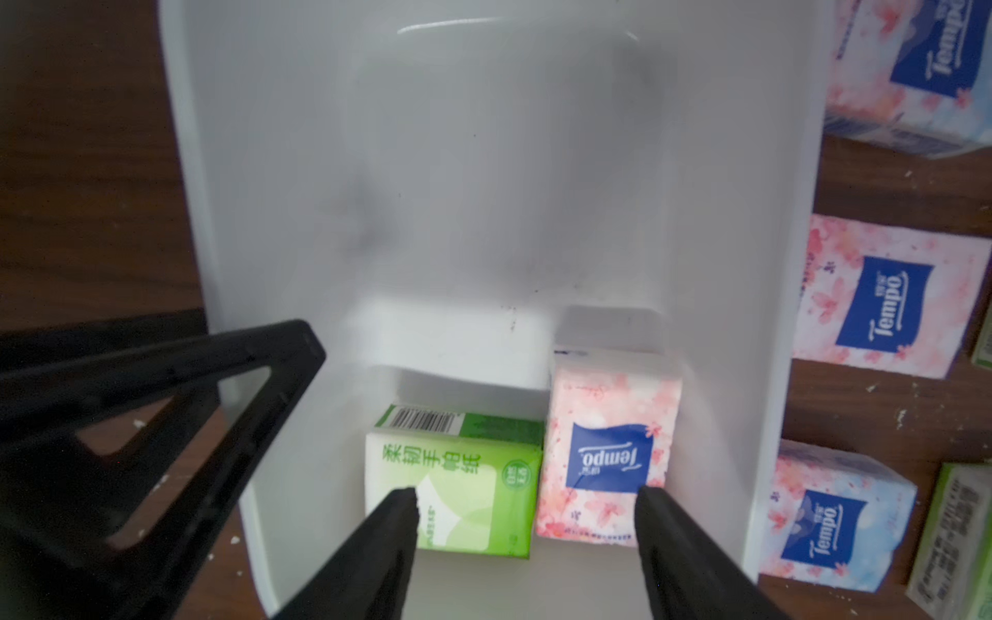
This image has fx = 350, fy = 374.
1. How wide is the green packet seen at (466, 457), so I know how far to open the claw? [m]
approximately 0.072 m
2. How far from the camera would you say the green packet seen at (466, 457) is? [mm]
approximately 143 mm
